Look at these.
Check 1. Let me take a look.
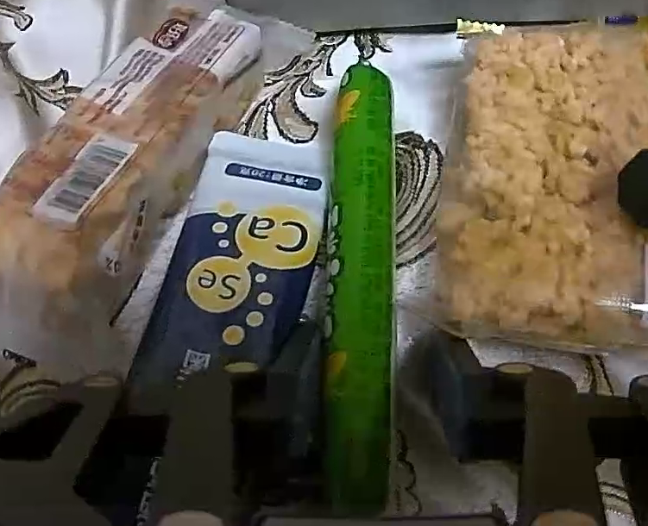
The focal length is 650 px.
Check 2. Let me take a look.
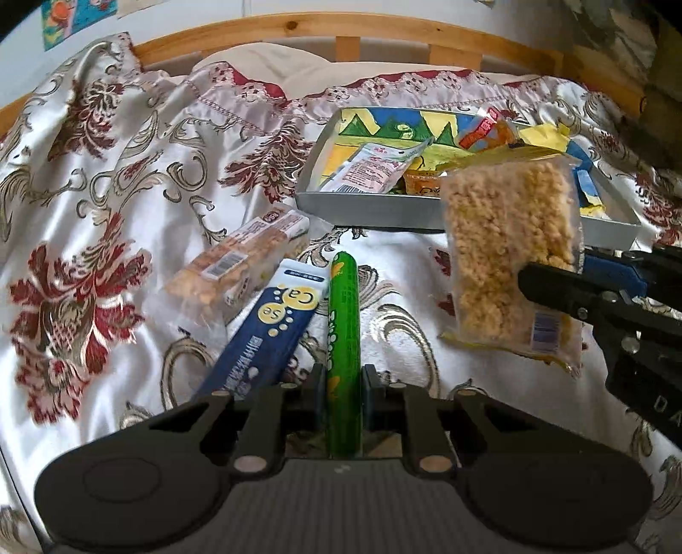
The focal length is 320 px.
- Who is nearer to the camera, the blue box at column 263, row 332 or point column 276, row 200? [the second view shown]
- Should be the blue box at column 263, row 332.
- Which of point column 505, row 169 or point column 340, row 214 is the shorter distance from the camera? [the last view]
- point column 505, row 169
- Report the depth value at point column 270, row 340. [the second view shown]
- Somewhere near 173 millimetres.
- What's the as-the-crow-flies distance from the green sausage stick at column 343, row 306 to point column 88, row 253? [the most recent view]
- Somewhere around 241 millimetres.
